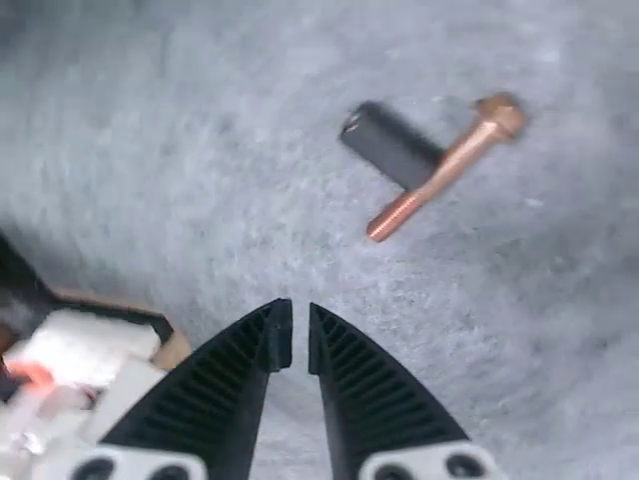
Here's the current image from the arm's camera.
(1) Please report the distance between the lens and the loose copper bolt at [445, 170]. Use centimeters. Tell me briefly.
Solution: Its depth is about 17.1 cm.
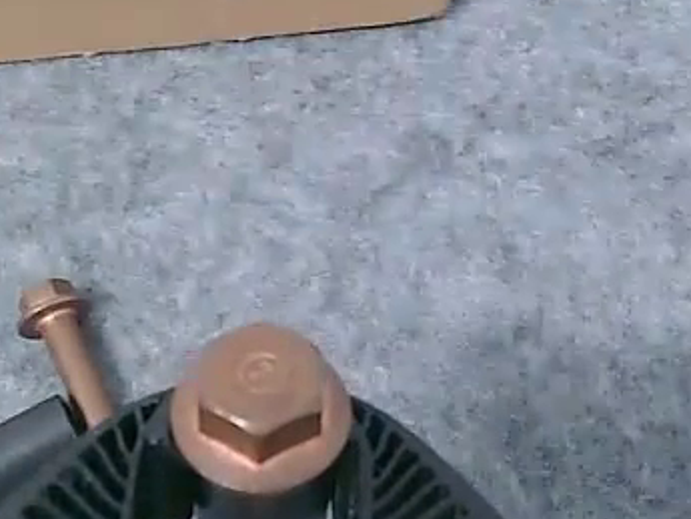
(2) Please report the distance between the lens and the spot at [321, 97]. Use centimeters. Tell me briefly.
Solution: Its depth is about 29.0 cm.
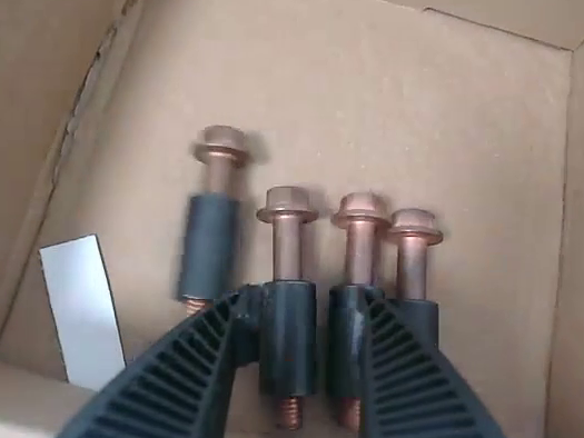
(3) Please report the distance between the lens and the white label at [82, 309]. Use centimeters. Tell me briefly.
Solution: Its depth is about 16.9 cm.
